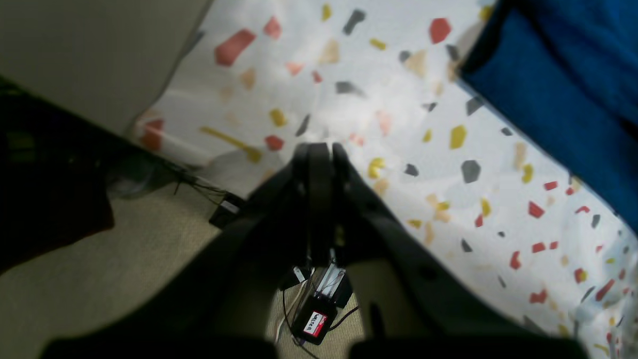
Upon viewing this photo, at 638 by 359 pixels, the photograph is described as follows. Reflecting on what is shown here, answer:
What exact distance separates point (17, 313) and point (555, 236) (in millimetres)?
1296

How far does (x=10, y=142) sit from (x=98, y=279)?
50.7cm

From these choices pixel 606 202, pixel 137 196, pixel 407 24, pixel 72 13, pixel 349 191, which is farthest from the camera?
pixel 137 196

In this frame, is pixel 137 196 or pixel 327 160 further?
pixel 137 196

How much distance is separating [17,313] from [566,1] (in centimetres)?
134.5

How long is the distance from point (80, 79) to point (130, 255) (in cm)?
91.1

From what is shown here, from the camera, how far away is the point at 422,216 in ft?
0.584

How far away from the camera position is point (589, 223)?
20.7cm

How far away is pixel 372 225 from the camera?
0.255 feet

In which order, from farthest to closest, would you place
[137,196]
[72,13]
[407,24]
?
[137,196] → [407,24] → [72,13]

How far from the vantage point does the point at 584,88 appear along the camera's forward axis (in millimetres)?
182

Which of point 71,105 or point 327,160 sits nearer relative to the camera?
point 327,160

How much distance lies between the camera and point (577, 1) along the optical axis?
0.173 metres

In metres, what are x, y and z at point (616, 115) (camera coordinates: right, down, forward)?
(0.200, -0.043, 0.192)

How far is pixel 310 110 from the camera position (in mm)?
152

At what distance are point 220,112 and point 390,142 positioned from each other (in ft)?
0.304

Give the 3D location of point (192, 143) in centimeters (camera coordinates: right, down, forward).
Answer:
(-5.5, -1.6, 12.7)

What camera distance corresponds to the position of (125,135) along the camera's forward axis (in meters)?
0.137

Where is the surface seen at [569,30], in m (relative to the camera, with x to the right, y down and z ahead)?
(0.149, -0.089, 0.171)

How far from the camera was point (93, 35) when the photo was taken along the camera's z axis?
5.10 inches

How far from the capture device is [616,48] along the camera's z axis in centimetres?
18.0

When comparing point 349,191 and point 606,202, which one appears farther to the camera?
point 606,202

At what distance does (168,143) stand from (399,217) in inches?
5.06
